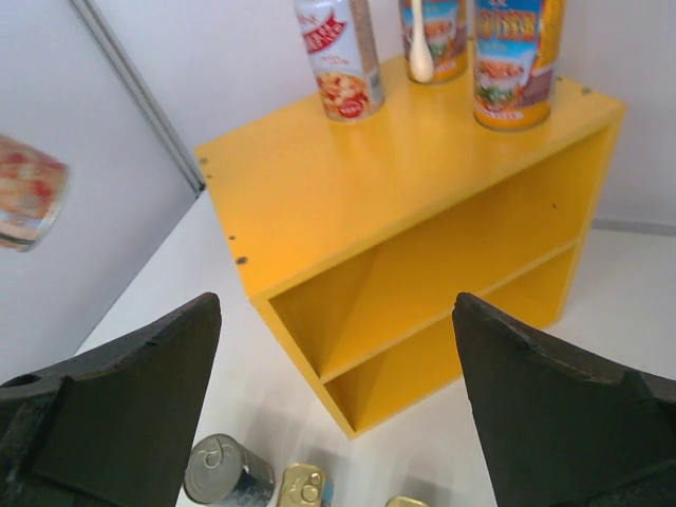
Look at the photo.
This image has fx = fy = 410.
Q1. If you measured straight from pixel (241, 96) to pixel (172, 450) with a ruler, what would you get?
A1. about 79.0 centimetres

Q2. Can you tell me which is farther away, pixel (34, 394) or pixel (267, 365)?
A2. pixel (267, 365)

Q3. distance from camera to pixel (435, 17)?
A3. about 37.7 centimetres

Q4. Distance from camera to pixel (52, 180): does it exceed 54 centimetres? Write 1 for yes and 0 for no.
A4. 0

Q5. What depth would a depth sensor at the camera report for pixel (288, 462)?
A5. about 55.7 centimetres

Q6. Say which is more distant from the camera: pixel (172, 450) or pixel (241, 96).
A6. pixel (241, 96)

